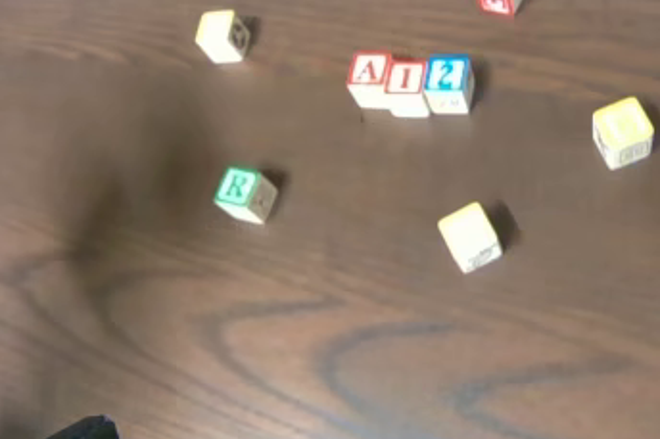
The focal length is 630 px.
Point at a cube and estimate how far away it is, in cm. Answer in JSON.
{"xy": [244, 198], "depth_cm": 45.3}
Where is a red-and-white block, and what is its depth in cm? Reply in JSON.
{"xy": [373, 62], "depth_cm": 46.8}
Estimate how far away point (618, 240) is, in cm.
40.1
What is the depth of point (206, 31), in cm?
52.8
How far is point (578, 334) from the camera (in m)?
0.387
